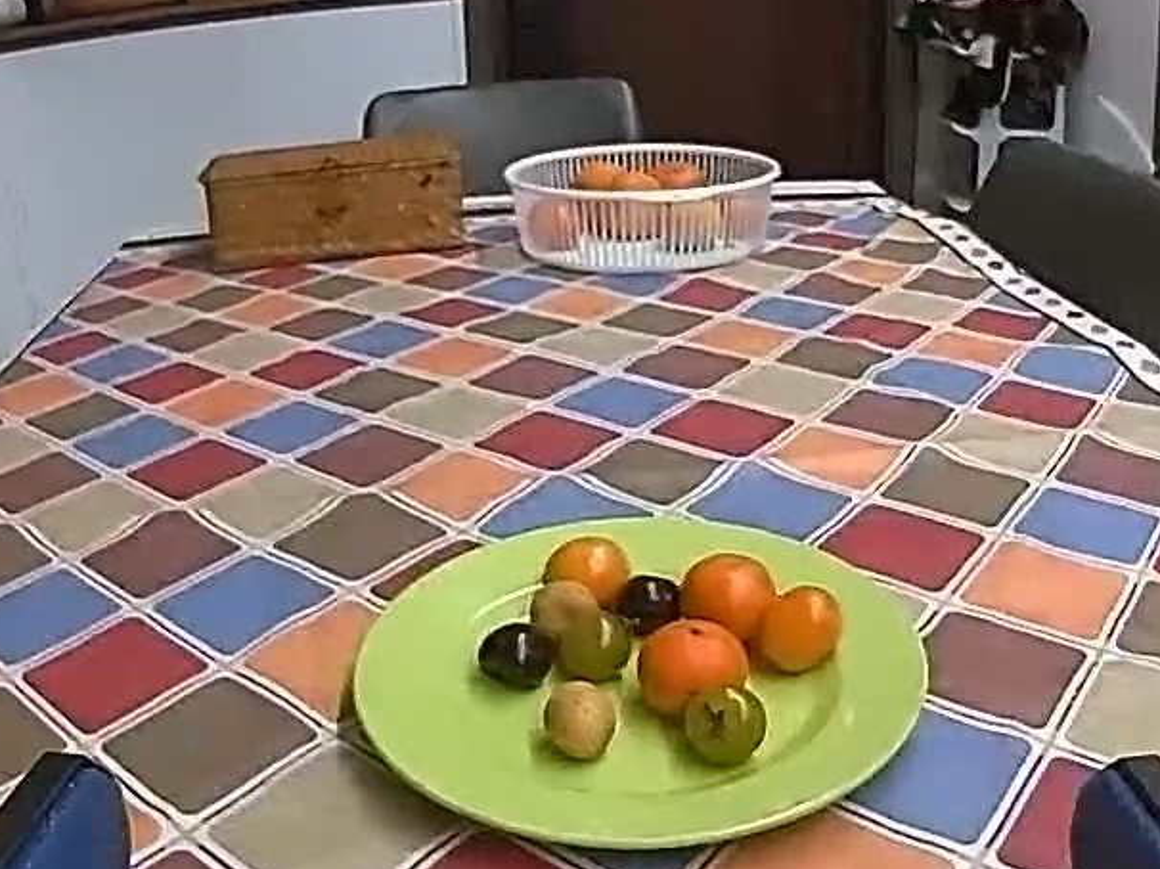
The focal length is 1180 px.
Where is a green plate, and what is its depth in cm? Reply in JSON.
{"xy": [458, 735], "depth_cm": 41.8}
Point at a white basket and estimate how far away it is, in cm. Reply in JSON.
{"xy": [575, 226], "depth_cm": 103.2}
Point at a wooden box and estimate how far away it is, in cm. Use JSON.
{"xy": [309, 200], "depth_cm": 109.1}
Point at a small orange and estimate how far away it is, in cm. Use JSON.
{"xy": [691, 657], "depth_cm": 42.3}
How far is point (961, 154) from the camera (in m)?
2.376
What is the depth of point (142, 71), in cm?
197.0
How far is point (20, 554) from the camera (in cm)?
57.4
